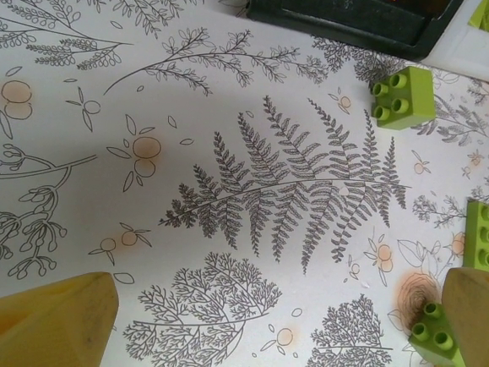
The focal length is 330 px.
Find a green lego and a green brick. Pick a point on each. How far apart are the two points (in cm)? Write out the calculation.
Green lego: at (404, 104), depth ≈ 19.7 cm
Green brick: at (432, 339), depth ≈ 19.4 cm
Offset in the image plane ≈ 14.1 cm
Depth offset = 19.7 − 19.4 = 0.3 cm
Straight-line distance = √(offset in the image plane² + depth offset²) = √(14.1² + 0.3²) = 14.1 cm
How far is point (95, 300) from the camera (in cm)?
8.5
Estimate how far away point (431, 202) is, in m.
0.233
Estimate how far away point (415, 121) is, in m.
0.205
